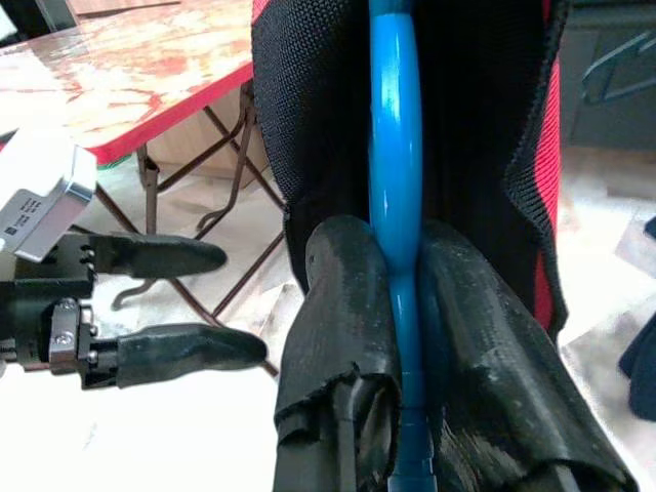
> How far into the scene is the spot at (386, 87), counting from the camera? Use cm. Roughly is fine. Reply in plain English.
Measured from the camera, the spot at (386, 87) is 8 centimeters away.
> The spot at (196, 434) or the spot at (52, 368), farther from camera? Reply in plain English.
Between the spot at (196, 434) and the spot at (52, 368), the more distant from the lens is the spot at (196, 434).
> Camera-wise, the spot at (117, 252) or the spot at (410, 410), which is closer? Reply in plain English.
Depth-wise, of the spot at (117, 252) and the spot at (410, 410), the nearer is the spot at (410, 410).
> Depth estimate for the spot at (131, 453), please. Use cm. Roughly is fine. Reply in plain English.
From the viewpoint of this photo, the spot at (131, 453) is 86 centimeters away.
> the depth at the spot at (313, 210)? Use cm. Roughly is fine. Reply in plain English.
From the lens, the spot at (313, 210) is about 12 centimeters away.
